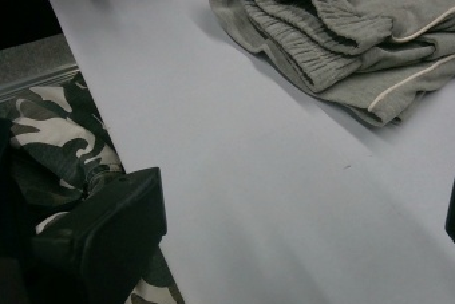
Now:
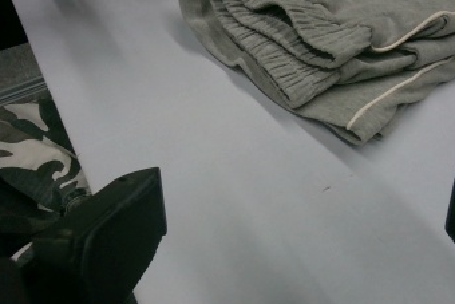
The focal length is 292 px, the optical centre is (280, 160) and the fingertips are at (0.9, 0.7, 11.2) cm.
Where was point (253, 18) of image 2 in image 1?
[278, 7]
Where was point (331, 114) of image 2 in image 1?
[352, 97]
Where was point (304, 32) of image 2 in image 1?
[328, 20]
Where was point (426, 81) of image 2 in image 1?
[442, 71]
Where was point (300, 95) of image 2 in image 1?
[323, 79]
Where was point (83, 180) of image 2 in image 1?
[107, 156]
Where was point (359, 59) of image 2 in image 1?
[380, 47]
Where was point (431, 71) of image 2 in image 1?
[448, 63]
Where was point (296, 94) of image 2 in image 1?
[319, 78]
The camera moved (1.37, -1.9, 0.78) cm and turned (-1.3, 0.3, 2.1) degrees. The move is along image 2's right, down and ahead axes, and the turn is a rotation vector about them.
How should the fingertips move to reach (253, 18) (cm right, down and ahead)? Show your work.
In image 1: (278, 7)
Lens distortion: small
Corrected for the turn = (278, 7) rotated by (1.3, -0.3, -2.1) degrees = (271, -1)
Disparity in y = -1 - 18 = -19 px
Pixels from centre = -1 - 160 = -161 px
Depth = (focal length · move down - pixels from centre · move ahead) / disparity = (292 · (-1.9) - (-161) · 0.78) / (-19) = (-554.8 - (-125.58)) / (-19) = -429.22 / (-19) = 22.6 cm
Right of the camera = (x - centre x) · depth / focal length = (253 - 280) · 22.6 / 292 = -2.1 cm
Down from the camera = (y - centre y) · depth / focal length = (18 - 160) · 22.6 / 292 = -11.0 cm
From the fingertips = (right, down, depth) - fingertips = (-2.1, -11.0, 22.6) - (0.9, 0.7, 11.2) = (-3.0, -11.7, 11.4) cm
Would closing now pinch that exact spot? no
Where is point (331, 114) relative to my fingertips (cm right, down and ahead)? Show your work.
In image 1: (352, 97)
Lens distortion: small
Corrected for the turn = (352, 97) rotated by (1.3, -0.3, -2.1) degrees = (348, 88)
Disparity in y = 88 - 114 = -26 px
Pixels from centre = 88 - 160 = -72 px
Depth = (focal length · move down - pixels from centre · move ahead) / disparity = (292 · (-1.9) - (-72) · 0.78) / (-26) = (-554.8 - (-56.16)) / (-26) = -498.64 / (-26) = 19.2 cm
Right of the camera = (x - centre x) · depth / focal length = (331 - 280) · 19.2 / 292 = 3.4 cm
Down from the camera = (y - centre y) · depth / focal length = (114 - 160) · 19.2 / 292 = -3.0 cm
From the fingertips = (right, down, depth) - fingertips = (3.4, -3.0, 19.2) - (0.9, 0.7, 11.2) = (2.5, -3.7, 8.0) cm
Would closing now pinch that exact spot? no
